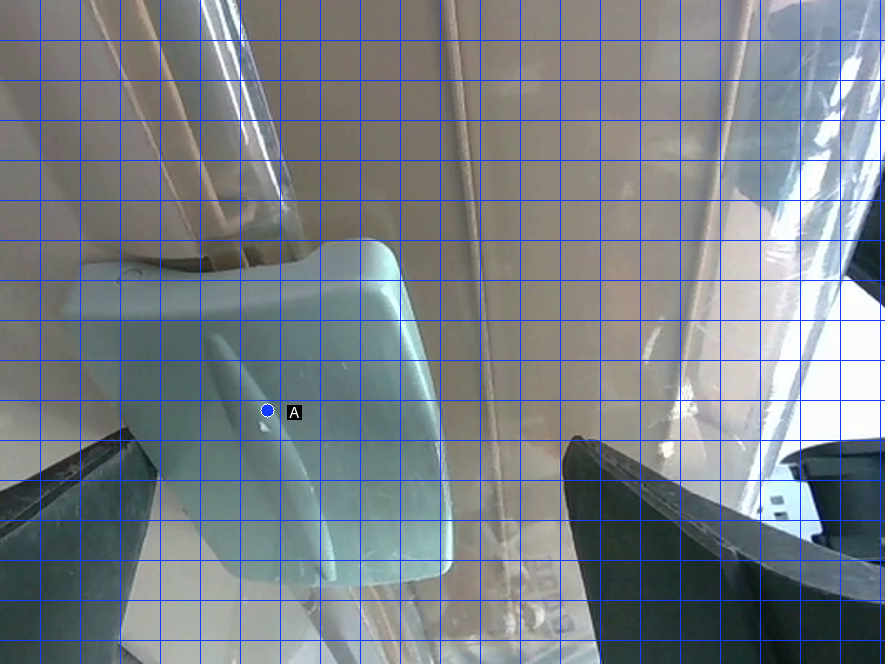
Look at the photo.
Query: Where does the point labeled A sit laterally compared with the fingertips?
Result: Measured sideways from the fingers, the position of the point labeled A is 0.015 metres left.
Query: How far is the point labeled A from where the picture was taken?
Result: The point labeled A sits 0.120 metres from the camera.
